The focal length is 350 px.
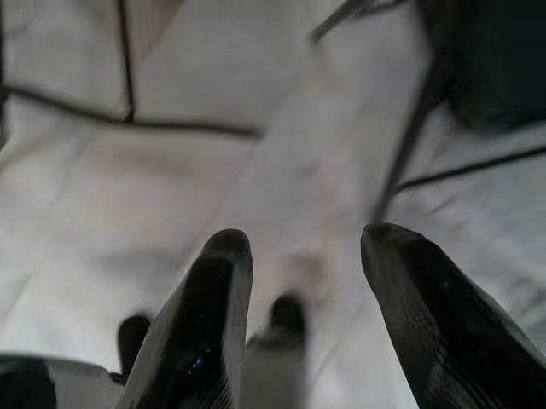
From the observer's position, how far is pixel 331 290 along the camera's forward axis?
2.101 ft

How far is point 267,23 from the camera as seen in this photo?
0.828 m

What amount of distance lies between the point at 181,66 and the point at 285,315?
628 mm

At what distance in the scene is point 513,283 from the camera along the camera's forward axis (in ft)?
2.055

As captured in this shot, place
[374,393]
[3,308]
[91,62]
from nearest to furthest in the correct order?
[374,393] < [3,308] < [91,62]

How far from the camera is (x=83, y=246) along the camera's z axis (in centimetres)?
69.6

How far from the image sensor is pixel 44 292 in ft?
2.267

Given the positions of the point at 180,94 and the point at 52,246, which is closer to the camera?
the point at 52,246

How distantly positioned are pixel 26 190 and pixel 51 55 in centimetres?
35.0

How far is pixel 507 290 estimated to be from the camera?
2.052 ft

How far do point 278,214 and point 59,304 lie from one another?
47.3 centimetres

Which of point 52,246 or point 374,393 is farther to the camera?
point 52,246

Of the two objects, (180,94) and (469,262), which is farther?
(180,94)

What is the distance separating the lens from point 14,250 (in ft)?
2.353

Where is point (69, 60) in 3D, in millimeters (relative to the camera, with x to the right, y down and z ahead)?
(-501, -350, 836)

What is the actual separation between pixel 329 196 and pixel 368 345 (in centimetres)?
28.1

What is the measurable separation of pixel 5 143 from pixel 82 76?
0.766ft

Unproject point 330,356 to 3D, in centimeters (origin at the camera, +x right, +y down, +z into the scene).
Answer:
(10.3, 28.0, 62.5)

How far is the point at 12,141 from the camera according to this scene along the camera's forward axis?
0.797 meters

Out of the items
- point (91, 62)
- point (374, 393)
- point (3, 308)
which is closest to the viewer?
point (374, 393)

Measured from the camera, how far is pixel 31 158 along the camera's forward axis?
2.530ft

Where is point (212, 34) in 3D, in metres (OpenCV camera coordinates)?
(-0.153, -0.420, 0.853)

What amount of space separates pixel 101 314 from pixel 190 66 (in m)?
0.592
